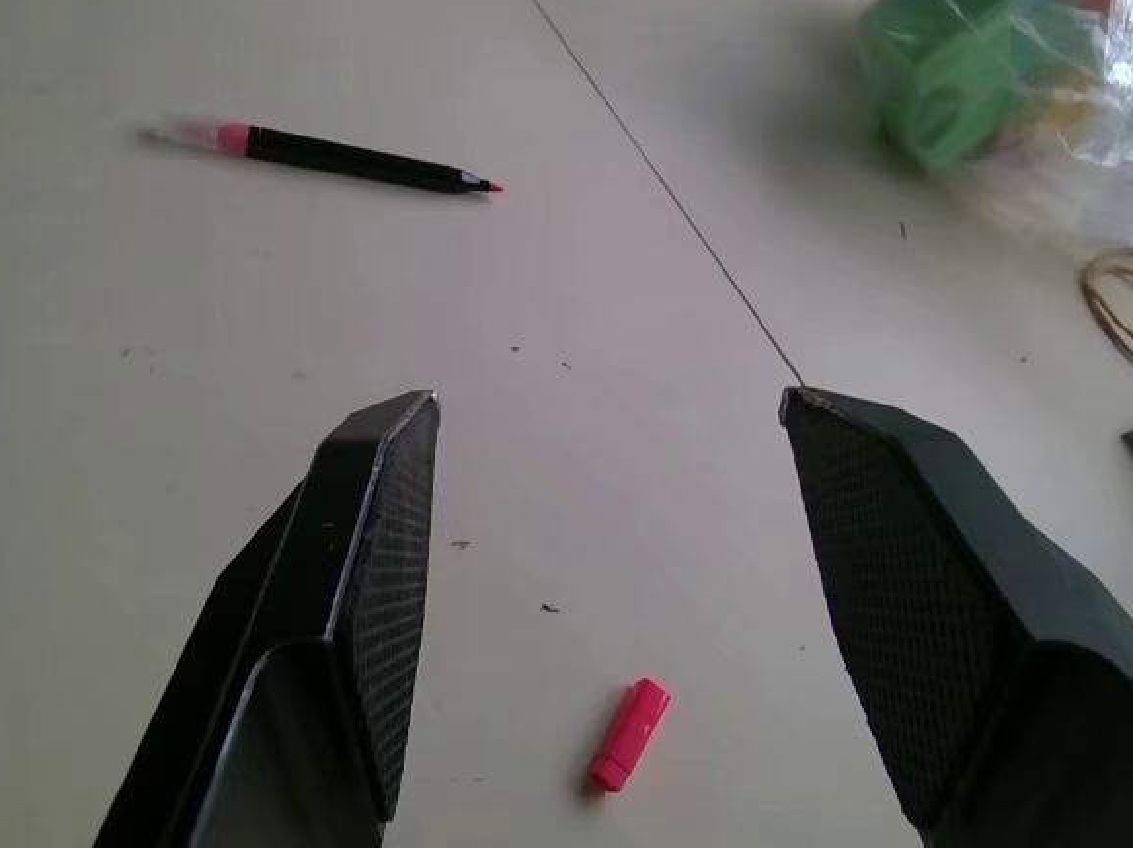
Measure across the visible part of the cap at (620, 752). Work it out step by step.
Real size ≈ 3.2 cm
Opposite edges: (601, 791), (655, 683)
Size in the image = sqrt((655 - 601)^2 + (791 - 683)^2) = 121 px
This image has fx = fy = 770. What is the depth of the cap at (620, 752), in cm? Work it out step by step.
Depth = focal length * real size / size in the image = 770 * 3.2 / 121 = 20.4 cm
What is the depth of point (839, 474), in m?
0.086
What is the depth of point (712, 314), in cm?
33.4
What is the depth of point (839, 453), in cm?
8.6
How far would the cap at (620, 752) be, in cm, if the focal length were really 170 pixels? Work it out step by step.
Depth = focal length * real size / size in the image = 170 * 3.2 / 121 = 4.5 cm
